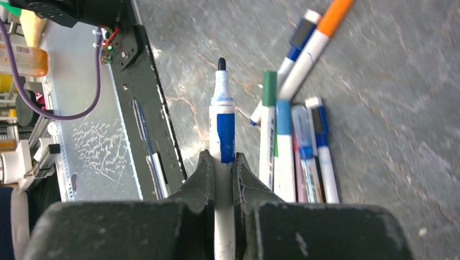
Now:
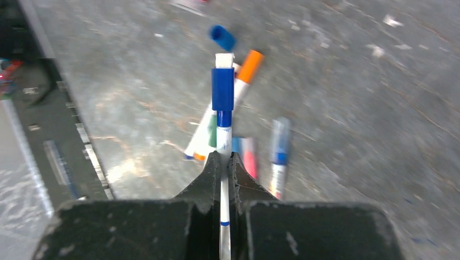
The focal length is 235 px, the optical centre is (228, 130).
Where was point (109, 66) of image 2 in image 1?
[186, 28]
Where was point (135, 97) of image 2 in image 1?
[206, 59]
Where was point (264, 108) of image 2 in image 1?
[347, 68]
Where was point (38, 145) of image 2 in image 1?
[127, 104]
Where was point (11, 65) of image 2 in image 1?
[112, 33]
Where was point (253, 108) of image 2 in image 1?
[332, 69]
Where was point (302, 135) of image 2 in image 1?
[397, 104]
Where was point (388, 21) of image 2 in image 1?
out of view
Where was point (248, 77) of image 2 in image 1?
[329, 29]
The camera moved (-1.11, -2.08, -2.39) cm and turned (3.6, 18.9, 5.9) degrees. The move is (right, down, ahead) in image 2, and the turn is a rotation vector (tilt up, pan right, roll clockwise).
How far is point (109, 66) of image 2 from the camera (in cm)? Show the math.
In image 1: (186, 28)
Lens distortion: small
Without the rotation = (186, 28) rotated by (-3.6, -18.9, -5.9) degrees = (89, 43)
Disparity in y = 43 - 66 = -23 px
Pixels from centre = 43 - 130 = -87 px
Depth = (focal length × move down - pixels from centre × move ahead) / disparity = (235 × (-2.08) - (-87) × (-2.39)) / (-23) = (-488.8 - 207.93) / (-23) = -696.73 / (-23) = 30.3 cm
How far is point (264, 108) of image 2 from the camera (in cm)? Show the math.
In image 1: (347, 68)
Lens distortion: small
Without the rotation = (347, 68) rotated by (-3.6, -18.9, -5.9) degrees = (255, 82)
Disparity in y = 82 - 108 = -26 px
Pixels from centre = 82 - 130 = -48 px
Depth = (focal length × move down - pixels from centre × move ahead) / disparity = (235 × (-2.08) - (-48) × (-2.39)) / (-26) = (-488.8 - 114.72) / (-26) = -603.52 / (-26) = 23.2 cm
